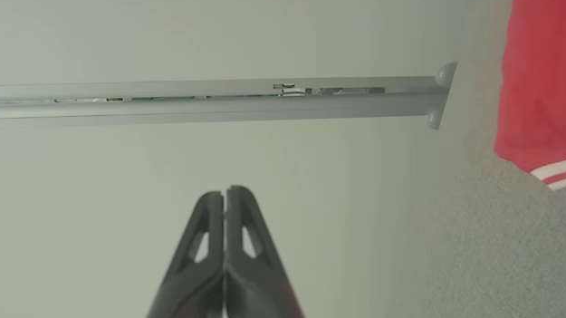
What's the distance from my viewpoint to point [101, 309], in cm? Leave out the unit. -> 99
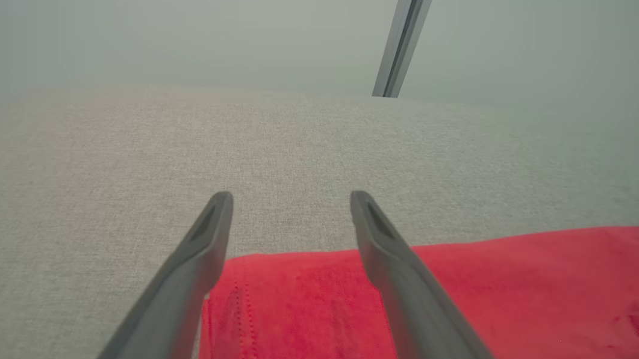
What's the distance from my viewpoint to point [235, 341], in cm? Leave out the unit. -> 13
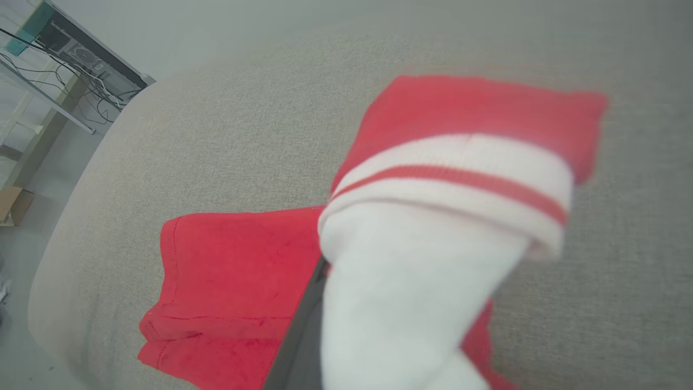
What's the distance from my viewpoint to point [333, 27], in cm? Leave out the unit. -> 31
